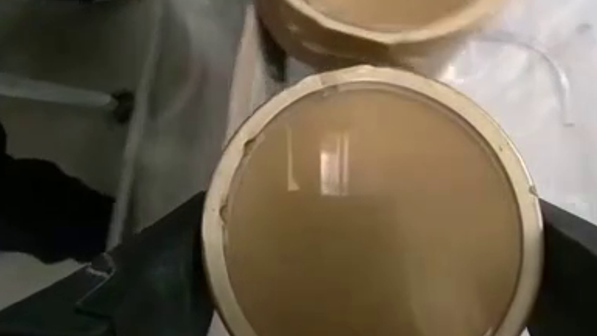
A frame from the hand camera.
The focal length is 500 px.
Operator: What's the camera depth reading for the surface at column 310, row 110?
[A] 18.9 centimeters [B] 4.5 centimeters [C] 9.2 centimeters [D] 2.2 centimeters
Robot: [C] 9.2 centimeters
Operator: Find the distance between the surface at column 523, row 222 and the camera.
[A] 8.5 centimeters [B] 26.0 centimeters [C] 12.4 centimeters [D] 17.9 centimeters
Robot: [A] 8.5 centimeters
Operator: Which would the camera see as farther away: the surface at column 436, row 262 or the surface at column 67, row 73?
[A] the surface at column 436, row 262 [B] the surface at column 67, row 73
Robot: [B] the surface at column 67, row 73
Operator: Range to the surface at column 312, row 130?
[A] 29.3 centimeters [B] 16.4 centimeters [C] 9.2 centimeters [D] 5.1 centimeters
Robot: [C] 9.2 centimeters
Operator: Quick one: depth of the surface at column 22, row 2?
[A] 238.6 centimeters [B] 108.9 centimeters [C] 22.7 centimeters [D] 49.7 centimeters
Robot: [B] 108.9 centimeters
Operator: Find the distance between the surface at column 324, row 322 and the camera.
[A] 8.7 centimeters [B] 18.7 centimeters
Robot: [A] 8.7 centimeters
